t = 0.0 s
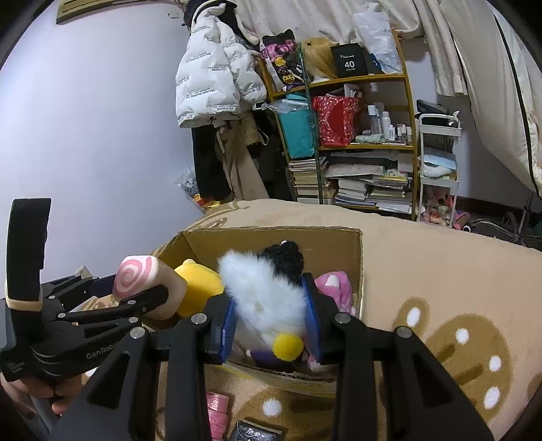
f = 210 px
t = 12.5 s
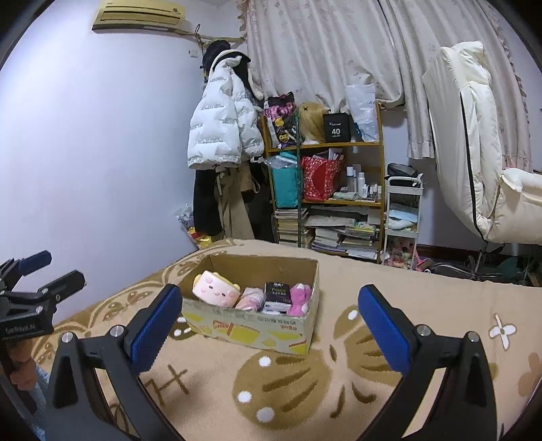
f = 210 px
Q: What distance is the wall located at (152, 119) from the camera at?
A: approx. 1125 millimeters
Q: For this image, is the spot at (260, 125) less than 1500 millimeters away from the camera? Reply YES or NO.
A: YES
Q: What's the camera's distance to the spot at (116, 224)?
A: approx. 1042 millimeters
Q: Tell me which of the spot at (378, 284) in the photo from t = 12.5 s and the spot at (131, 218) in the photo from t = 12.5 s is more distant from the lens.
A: the spot at (131, 218) in the photo from t = 12.5 s
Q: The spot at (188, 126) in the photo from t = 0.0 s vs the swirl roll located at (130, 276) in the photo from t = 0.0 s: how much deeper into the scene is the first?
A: approx. 657 millimeters
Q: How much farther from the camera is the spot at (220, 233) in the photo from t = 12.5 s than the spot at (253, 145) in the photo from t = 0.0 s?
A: 246 millimeters
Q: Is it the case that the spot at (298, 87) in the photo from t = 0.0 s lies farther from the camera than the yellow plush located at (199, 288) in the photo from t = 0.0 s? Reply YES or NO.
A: YES
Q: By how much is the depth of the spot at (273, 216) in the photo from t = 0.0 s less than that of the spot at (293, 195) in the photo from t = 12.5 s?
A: 701 millimeters
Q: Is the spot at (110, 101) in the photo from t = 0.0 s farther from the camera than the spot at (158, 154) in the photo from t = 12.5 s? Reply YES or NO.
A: NO
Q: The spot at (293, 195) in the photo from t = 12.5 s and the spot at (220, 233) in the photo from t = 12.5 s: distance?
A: approx. 554 millimeters
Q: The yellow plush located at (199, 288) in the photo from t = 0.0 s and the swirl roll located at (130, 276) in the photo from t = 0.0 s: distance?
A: approx. 93 millimeters
